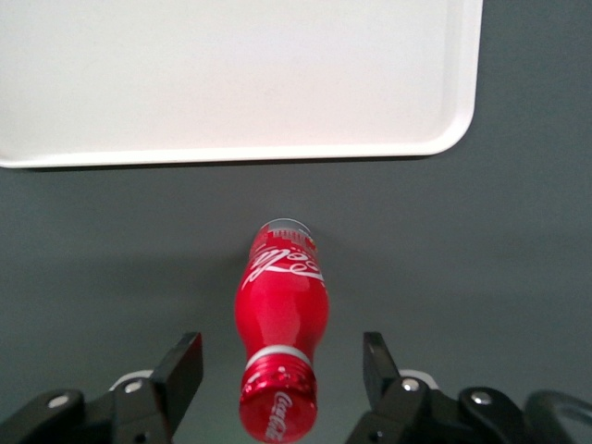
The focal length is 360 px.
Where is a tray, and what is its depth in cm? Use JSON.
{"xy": [117, 82], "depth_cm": 25.7}
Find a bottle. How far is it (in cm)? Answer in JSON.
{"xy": [282, 301], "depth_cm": 16.2}
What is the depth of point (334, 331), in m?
0.32
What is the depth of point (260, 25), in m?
0.25
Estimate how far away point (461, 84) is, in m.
0.27
